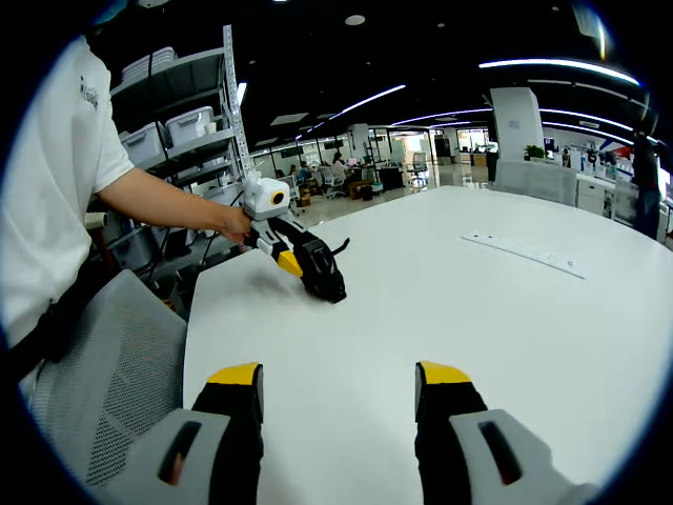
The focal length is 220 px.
distant one of the point at <318, 215>, the point at <311, 159>: The point at <311, 159>
the point at <280, 397> camera depth: 18.9 cm
the point at <514, 357> vs the point at <319, 258> nearer: The point at <514, 357>
the point at <402, 416> depth value: 15.1 cm
the point at <379, 95> depth value: 391.8 cm
